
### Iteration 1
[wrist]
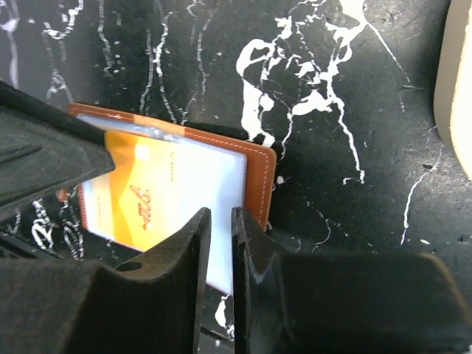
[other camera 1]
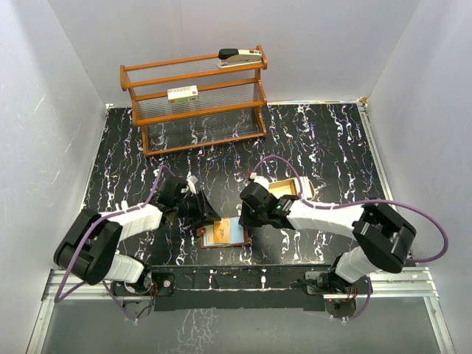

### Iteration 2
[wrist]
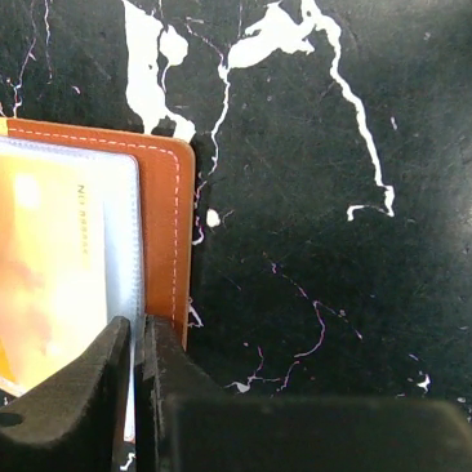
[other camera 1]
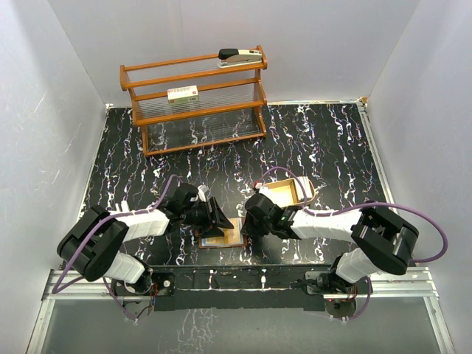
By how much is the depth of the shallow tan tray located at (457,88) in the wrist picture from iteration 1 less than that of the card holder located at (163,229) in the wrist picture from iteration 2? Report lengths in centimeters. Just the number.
5.2
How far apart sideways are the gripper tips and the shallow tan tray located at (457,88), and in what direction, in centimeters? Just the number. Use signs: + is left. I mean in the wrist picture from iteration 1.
-7.3
